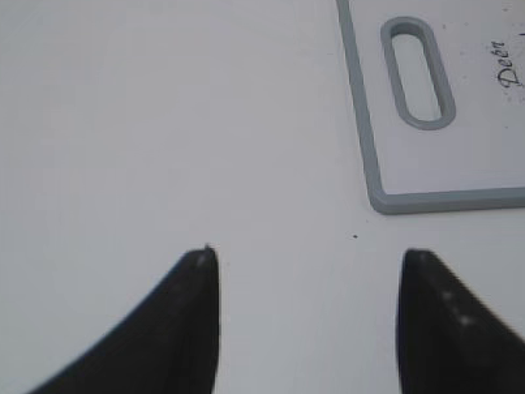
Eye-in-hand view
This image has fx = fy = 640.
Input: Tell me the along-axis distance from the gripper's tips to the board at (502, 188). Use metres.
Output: Close to 0.26 metres.
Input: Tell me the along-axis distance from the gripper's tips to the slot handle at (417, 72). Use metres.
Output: Close to 0.35 metres.
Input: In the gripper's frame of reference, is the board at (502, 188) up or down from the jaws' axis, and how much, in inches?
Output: Shift 4 inches down.
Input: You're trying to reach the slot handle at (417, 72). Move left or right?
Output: Right, judging by the image.
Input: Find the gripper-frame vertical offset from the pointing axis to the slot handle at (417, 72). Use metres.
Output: Move the gripper 0.05 metres down.
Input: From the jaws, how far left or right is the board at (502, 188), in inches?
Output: Approximately 5 inches to the right.
